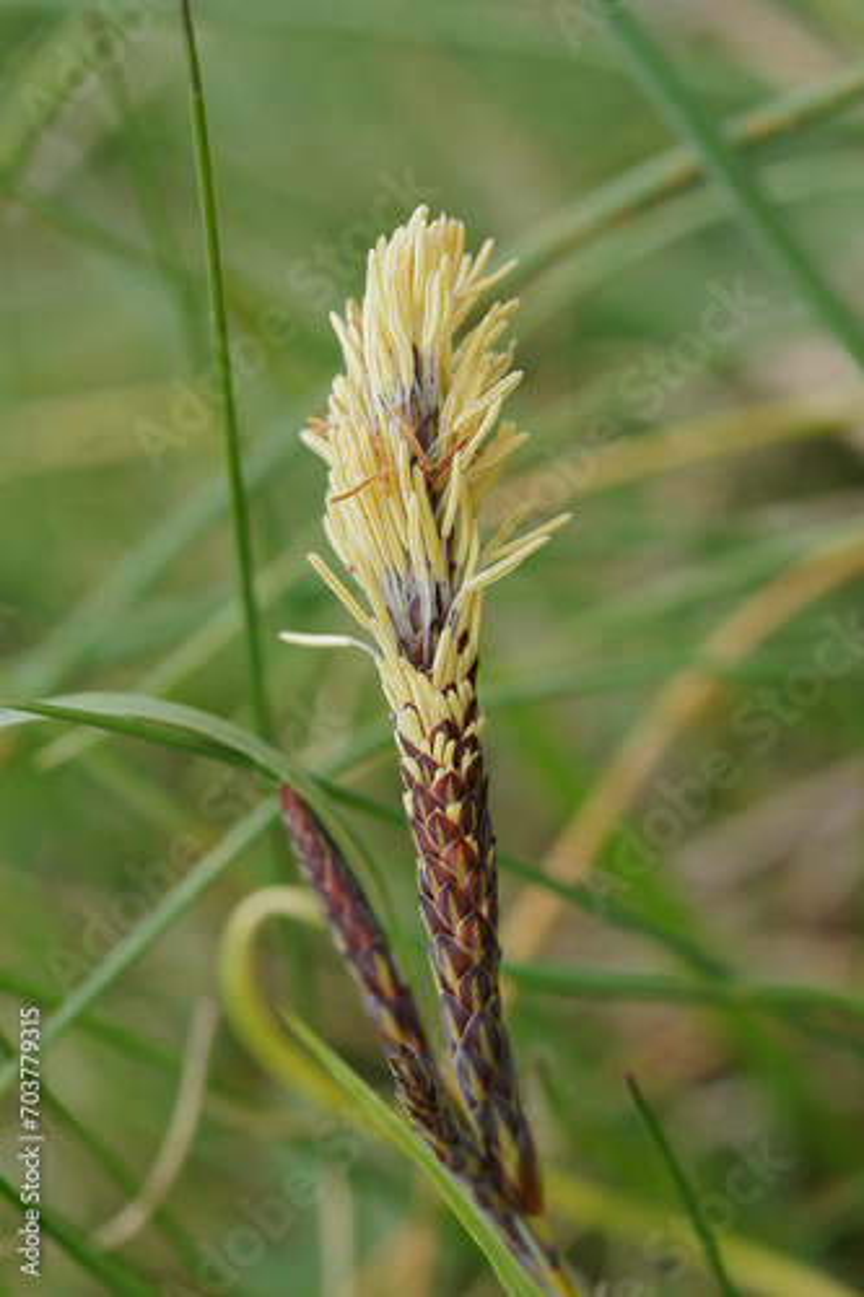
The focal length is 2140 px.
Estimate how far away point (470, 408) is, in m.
0.081
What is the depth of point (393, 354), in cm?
8.2
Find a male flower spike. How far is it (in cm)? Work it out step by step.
Pixel: (434, 613)
Endpoints: (419, 208), (543, 1236)
Apparent size = √((543 − 419)² + (1236 − 208)²) = 1035 px
Physical size ≈ 4.0 cm
Depth = focal length × physical size / apparent size = 2140 × 4.0 / 1035 = 8.3 cm
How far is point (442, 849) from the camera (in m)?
0.082
